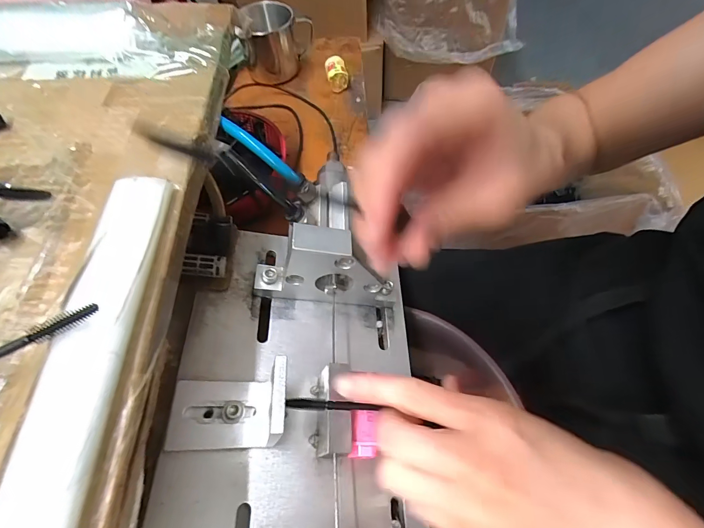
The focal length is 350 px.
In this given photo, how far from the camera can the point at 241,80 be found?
470 mm

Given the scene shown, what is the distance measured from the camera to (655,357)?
0.338 meters

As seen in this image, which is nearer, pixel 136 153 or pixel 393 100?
pixel 136 153

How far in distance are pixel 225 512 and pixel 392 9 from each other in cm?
146.2

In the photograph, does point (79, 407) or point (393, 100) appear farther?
point (393, 100)

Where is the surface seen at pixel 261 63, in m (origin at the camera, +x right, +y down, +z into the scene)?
(-0.118, -0.261, 0.458)

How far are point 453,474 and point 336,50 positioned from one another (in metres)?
0.531

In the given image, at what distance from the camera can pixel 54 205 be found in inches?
7.14

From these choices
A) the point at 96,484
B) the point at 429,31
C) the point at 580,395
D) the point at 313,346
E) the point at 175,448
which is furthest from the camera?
the point at 429,31

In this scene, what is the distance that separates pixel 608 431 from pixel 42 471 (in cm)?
38.3

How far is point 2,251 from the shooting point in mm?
169

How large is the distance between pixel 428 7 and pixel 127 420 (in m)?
1.401

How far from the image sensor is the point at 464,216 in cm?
15.2

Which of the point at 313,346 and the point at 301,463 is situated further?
the point at 313,346

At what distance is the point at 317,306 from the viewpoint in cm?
26.8

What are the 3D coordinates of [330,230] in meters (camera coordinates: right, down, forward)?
(-0.014, -0.021, 0.223)

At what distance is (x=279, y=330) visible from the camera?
0.250 meters

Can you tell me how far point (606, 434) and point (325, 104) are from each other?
0.456m

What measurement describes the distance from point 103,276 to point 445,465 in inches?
6.46

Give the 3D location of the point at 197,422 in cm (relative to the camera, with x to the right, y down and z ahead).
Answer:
(-8.9, 9.1, 20.2)

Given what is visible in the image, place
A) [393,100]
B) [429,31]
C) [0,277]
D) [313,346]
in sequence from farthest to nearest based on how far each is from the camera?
[393,100], [429,31], [313,346], [0,277]

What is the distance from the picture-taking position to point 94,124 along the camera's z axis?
21.2 centimetres

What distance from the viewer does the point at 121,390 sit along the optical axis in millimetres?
139
